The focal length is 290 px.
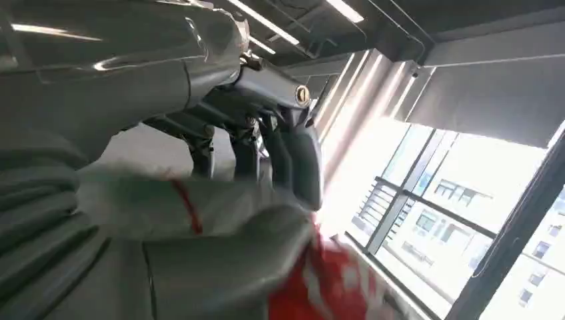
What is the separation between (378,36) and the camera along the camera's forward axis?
239.1cm
